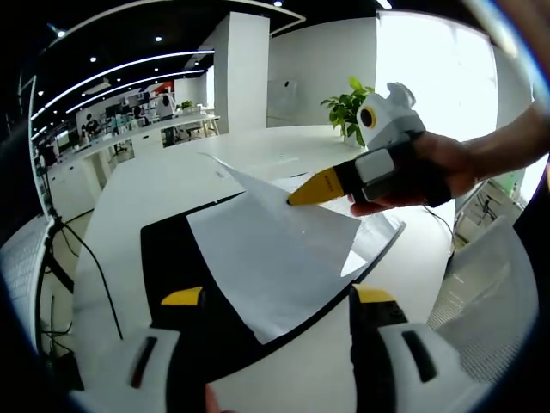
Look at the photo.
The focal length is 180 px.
- Which is nearer to us in this shot, point (269, 106) or point (353, 150)? Return JSON.
- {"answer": "point (353, 150)"}
- Has point (313, 199) got more than 0.1 m of space between it and the camera? Return JSON.
- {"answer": true}
- How far is point (309, 115) from me, looking through this camera, in m? Return JSON.
- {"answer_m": 2.848}
- how far point (133, 116) from point (269, 106)
Use m. Return JSON.
- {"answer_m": 3.068}
- Check which of point (423, 200) and point (203, 186) is farther from the camera. Return JSON.
- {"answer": "point (203, 186)"}
- Between point (313, 199) and point (423, 200), what's the distance, in m? Return JSON.
- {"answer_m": 0.125}
- What's the z-distance of point (133, 116) from the camera, in m? Return JSON.
- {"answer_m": 2.645}
- How far are point (309, 115) and point (353, 150) from each other, in m? Return JSON.
- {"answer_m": 2.427}
